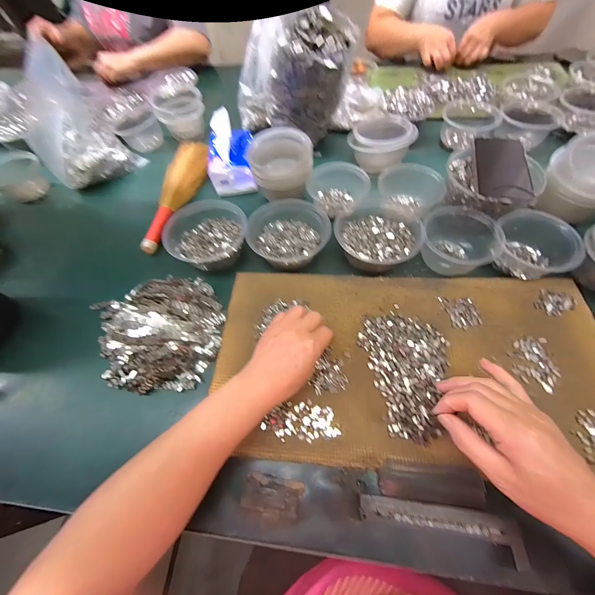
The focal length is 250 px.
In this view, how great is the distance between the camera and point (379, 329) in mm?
362

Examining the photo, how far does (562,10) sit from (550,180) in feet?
4.041

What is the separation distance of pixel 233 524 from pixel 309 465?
0.099 metres

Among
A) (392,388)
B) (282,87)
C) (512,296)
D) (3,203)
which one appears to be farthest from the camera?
(3,203)

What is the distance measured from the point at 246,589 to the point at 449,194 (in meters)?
0.671

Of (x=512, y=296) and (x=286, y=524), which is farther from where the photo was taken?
(x=512, y=296)

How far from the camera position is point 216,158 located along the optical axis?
1.657ft

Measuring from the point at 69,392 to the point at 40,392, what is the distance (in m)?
0.032

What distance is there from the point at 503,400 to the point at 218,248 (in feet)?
1.427

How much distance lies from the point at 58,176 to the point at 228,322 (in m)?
0.498

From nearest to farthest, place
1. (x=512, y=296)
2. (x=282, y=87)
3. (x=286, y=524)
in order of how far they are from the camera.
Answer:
(x=286, y=524)
(x=512, y=296)
(x=282, y=87)

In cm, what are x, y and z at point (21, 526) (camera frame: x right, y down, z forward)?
(-38.0, 31.6, 34.9)

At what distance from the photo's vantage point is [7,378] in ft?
1.237

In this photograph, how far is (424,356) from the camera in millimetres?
337

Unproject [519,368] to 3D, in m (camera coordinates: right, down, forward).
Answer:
(0.290, 0.092, 0.330)

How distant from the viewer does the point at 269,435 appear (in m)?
0.307

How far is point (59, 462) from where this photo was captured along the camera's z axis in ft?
0.989

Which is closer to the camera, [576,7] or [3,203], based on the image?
[3,203]

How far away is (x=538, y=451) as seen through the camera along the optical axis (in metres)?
0.193

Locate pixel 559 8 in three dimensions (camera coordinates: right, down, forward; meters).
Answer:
(1.027, -1.133, 0.995)

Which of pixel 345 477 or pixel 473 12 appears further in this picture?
pixel 473 12

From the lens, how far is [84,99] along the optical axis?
0.550m

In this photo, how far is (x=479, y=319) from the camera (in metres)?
0.367
